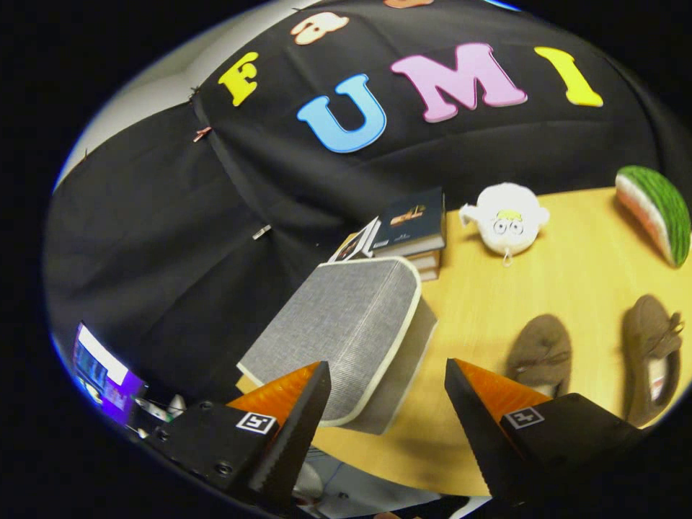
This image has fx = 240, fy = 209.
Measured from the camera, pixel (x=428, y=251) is 0.462 m away.
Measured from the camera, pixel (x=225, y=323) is 0.910 m away.
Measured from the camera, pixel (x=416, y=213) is 0.556 m away.
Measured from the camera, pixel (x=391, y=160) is 0.765 m away.
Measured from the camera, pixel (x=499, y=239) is 0.400 m away.
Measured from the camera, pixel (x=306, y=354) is 0.250 m away.
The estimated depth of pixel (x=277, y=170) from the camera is 0.963 m.
